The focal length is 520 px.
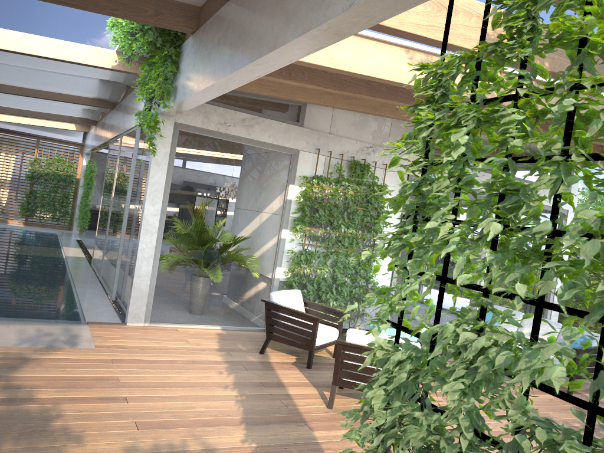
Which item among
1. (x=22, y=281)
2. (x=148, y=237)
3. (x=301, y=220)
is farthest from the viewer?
(x=22, y=281)

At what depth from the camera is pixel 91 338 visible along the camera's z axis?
582cm

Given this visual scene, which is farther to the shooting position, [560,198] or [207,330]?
[207,330]

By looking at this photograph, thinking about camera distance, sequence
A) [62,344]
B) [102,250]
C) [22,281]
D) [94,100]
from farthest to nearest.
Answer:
[94,100]
[102,250]
[22,281]
[62,344]

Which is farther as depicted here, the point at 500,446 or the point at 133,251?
the point at 133,251

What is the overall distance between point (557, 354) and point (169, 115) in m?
5.99

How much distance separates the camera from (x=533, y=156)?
152cm

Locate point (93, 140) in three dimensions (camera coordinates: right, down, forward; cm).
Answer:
(-604, -251, 1516)

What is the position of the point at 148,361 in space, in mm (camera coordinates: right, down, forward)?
(-1568, 1375, 5337)

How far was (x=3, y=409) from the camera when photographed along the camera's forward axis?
374 centimetres

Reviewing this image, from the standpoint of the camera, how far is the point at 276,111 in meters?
7.36

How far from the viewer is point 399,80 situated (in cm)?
548

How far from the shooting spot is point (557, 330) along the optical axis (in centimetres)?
758

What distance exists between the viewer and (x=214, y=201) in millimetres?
7066

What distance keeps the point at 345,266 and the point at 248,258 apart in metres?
1.51

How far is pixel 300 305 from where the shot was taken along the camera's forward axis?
6.70 meters

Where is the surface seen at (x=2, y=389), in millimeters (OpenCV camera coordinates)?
(-2344, 1272, 4095)

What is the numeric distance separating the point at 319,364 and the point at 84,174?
1398cm

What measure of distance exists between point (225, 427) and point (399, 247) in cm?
268

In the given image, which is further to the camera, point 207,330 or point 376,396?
point 207,330

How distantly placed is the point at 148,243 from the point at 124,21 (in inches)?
104

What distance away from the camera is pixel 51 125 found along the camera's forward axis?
16.9 m

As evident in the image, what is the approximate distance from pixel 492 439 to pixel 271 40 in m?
2.71
